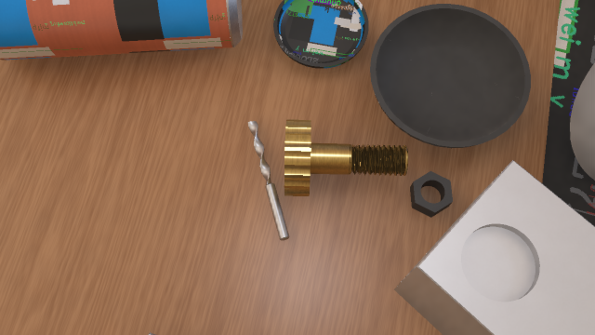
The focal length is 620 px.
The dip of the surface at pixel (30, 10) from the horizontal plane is 37°.
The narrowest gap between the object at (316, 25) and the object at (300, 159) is 4.0 cm.
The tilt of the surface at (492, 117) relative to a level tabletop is 43°.
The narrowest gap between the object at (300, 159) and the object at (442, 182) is 0.7 cm.
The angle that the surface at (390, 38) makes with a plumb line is 24°.
